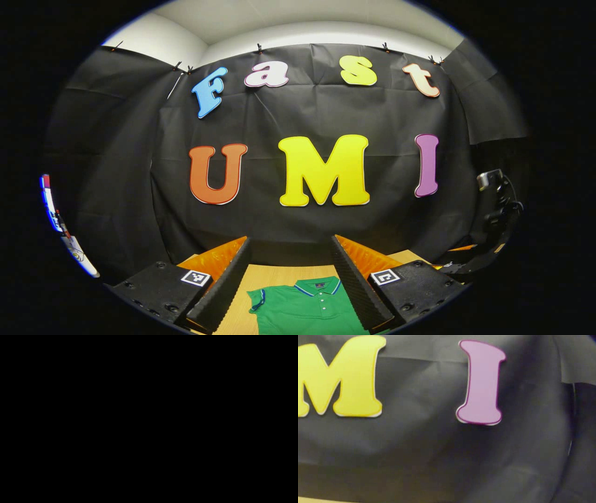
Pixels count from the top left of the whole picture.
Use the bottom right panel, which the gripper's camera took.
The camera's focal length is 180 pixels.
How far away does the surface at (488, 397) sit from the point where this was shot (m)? Roughly 0.568 m.
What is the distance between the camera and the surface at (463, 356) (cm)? Somewhere near 54.8 cm.
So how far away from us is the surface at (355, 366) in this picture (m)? 0.455 m.
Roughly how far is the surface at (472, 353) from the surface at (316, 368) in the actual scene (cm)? Around 50.9 cm, point to point.
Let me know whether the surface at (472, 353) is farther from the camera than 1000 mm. nope
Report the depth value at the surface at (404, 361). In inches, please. Maybe 19.6 in.
